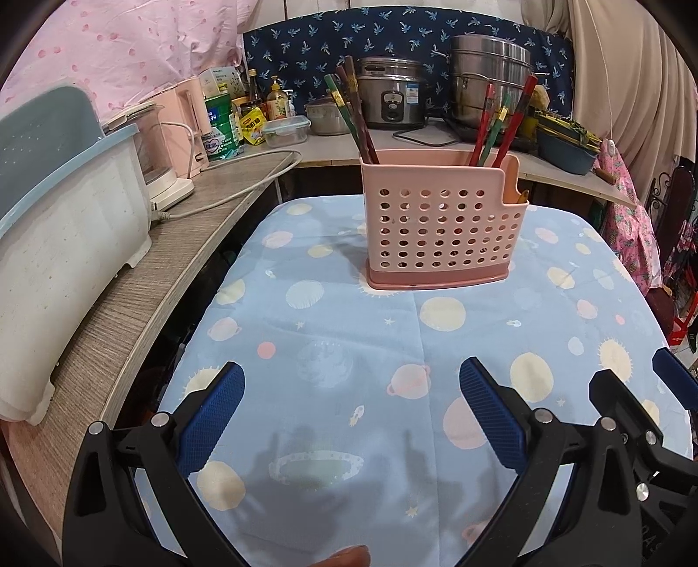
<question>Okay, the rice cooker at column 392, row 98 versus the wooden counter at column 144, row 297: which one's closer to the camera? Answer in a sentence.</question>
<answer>Looking at the rice cooker at column 392, row 98 and the wooden counter at column 144, row 297, the camera sits closer to the wooden counter.</answer>
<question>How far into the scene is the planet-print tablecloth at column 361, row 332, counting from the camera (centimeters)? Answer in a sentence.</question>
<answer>In this image, the depth of the planet-print tablecloth at column 361, row 332 is roughly 27.0 cm.</answer>
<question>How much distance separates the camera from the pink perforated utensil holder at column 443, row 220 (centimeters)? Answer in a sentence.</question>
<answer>The depth of the pink perforated utensil holder at column 443, row 220 is 25.0 cm.</answer>
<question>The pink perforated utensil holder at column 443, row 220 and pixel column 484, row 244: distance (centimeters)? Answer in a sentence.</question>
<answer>The pink perforated utensil holder at column 443, row 220 and pixel column 484, row 244 are 6.2 cm apart.</answer>
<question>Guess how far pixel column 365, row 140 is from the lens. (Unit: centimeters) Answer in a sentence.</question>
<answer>From the viewpoint of this photo, pixel column 365, row 140 is 23.8 cm away.</answer>
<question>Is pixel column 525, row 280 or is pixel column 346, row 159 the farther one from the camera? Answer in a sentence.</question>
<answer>Comparing how far pixel column 525, row 280 and pixel column 346, row 159 are from the camera, the farther is pixel column 346, row 159.</answer>
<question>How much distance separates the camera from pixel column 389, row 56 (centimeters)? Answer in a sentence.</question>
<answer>Looking through the camera, pixel column 389, row 56 is about 78.4 cm away.</answer>
